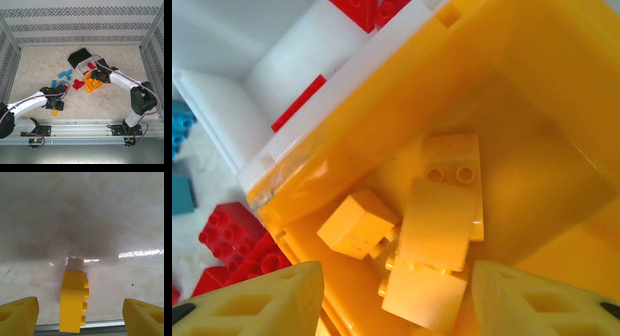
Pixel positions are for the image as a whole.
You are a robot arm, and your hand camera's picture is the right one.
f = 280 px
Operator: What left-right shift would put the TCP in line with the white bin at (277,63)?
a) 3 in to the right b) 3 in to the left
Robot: b
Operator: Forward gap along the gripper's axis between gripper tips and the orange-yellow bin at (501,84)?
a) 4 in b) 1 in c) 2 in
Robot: a
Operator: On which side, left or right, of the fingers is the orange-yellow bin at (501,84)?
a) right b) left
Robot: a
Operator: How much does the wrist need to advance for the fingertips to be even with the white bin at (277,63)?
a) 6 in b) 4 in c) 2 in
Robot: a
